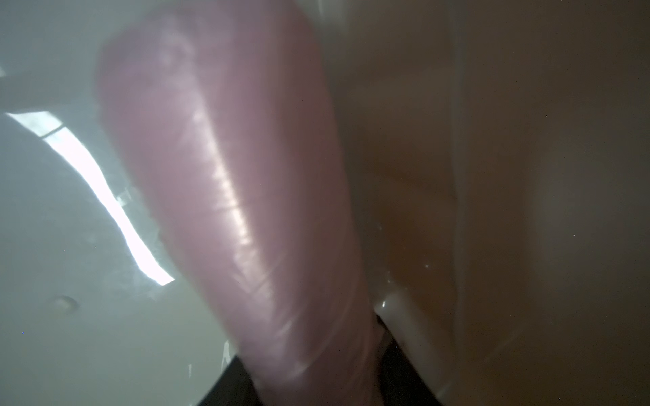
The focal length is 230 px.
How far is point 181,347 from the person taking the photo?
10.2 cm

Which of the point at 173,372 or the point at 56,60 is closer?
the point at 56,60

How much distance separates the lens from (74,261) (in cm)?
7.8

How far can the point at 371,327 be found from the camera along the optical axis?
0.232 ft

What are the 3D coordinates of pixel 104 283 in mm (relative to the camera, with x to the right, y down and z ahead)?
(-78, 28, 83)

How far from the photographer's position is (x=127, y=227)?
0.258 feet

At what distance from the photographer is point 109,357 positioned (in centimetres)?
9.3

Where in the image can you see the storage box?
(527,176)

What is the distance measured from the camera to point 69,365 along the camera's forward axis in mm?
89

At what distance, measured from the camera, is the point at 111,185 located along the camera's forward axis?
7.3 centimetres

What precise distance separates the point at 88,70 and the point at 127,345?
96mm

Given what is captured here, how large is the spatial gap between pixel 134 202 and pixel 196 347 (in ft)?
0.222

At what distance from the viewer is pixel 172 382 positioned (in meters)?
0.107

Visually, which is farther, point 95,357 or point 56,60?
point 95,357

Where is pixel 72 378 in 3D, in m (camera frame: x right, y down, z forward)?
(-0.099, 0.067, 0.091)

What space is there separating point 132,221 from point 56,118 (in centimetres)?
3.3

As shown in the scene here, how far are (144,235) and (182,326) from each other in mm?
43
